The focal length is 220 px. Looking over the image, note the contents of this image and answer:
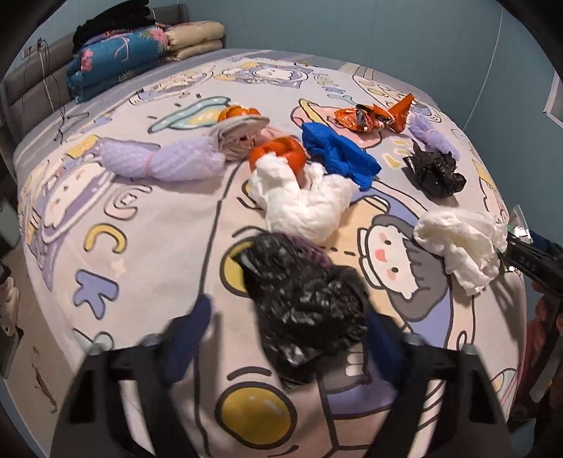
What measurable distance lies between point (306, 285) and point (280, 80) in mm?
546

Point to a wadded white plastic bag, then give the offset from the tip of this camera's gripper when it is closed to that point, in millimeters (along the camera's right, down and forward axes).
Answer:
[303, 204], offset (14, -57, 11)

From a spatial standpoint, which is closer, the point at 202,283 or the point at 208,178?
the point at 202,283

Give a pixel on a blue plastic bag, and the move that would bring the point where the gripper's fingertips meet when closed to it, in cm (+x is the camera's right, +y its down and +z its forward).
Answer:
[340, 159], offset (6.2, -12.0, 8.2)

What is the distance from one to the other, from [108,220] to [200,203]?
0.318ft

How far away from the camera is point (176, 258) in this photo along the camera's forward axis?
0.15m

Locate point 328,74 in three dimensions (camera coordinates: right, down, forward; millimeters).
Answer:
(144, -509, 515)

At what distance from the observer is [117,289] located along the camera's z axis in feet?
0.41

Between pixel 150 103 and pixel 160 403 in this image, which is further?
pixel 150 103

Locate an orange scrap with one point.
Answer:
(282, 153)

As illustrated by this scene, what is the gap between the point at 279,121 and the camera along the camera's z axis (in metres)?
0.30

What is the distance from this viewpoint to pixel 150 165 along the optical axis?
0.18 m

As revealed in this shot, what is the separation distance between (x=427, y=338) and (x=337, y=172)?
17.3cm

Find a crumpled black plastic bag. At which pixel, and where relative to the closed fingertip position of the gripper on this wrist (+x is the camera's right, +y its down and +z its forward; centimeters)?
(303, 299), offset (1.0, -0.8, -3.7)

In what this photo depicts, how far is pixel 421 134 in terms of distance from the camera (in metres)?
0.29

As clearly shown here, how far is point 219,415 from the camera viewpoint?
0.09m

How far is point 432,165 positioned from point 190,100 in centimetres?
43.8

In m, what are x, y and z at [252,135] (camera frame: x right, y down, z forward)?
(-0.033, -0.116, 0.222)

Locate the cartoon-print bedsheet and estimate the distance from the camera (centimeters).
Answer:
[148,254], 14.6 centimeters

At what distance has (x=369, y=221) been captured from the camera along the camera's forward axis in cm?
18.5

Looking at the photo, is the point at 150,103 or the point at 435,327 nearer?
the point at 435,327

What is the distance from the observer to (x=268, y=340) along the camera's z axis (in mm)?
97
